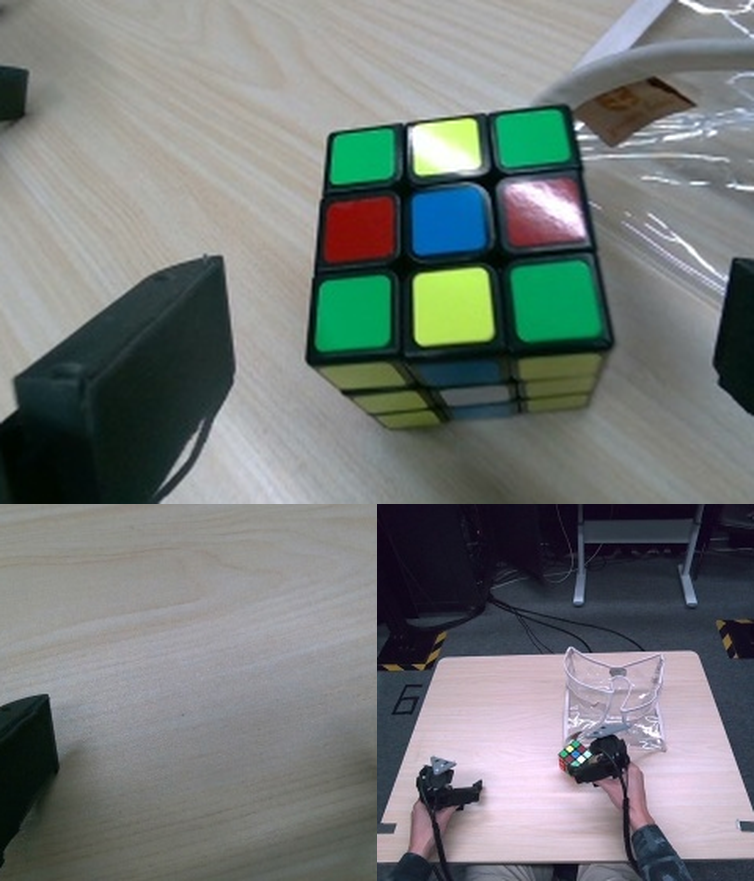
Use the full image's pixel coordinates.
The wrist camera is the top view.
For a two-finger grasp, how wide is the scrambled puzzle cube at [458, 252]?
5.4 cm.

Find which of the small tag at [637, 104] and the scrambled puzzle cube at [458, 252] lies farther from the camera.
The small tag.

